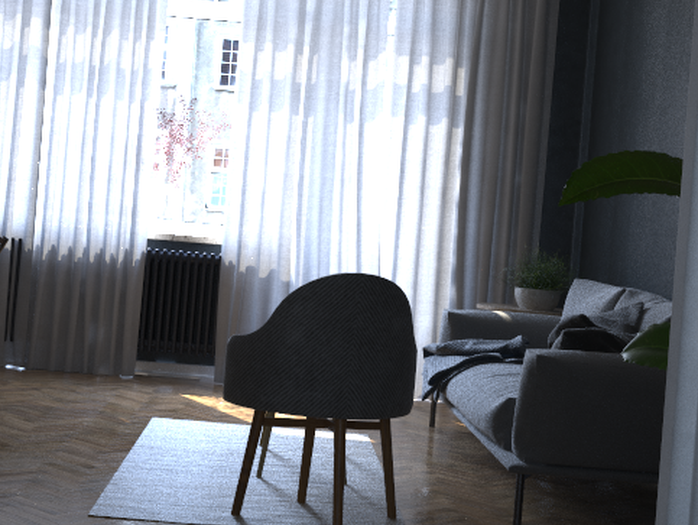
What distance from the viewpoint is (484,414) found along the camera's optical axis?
465 centimetres

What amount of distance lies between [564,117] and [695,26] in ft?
22.5

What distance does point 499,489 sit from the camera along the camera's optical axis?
4.95 m

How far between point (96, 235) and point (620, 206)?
2930 mm

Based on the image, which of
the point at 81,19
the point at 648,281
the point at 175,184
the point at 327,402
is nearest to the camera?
the point at 327,402

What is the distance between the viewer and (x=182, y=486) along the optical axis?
448 cm

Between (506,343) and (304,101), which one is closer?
(506,343)

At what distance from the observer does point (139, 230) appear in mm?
7321

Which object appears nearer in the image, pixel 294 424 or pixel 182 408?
pixel 294 424

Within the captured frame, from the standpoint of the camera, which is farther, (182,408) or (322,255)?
(322,255)

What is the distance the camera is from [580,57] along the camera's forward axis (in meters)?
7.63

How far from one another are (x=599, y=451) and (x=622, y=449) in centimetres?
8

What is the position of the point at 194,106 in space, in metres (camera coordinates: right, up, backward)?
(-0.94, 0.95, -7.73)

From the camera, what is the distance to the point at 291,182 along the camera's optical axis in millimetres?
7337

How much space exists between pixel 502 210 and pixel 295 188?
1.20 meters

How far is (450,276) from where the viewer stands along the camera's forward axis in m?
7.41

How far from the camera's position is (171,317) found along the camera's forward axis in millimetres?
7515

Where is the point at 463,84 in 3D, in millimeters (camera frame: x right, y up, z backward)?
(658, 1028, -7388)

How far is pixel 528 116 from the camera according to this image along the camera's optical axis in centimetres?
741

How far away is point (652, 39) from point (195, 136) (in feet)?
9.30

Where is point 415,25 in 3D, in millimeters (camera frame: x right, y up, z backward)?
(383, 1367, -7352)

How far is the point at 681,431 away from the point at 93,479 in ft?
12.6

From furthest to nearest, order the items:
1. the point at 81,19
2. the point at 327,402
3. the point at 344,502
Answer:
the point at 81,19
the point at 344,502
the point at 327,402
